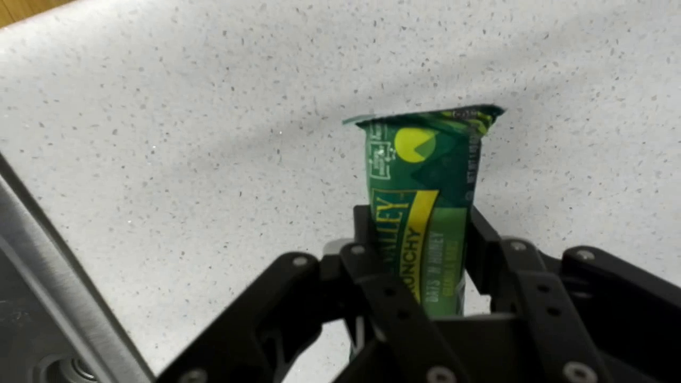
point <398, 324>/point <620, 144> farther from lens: point <620, 144>
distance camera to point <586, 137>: 9.9 inches
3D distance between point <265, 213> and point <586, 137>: 8.5 inches
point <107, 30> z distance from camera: 8.7 inches
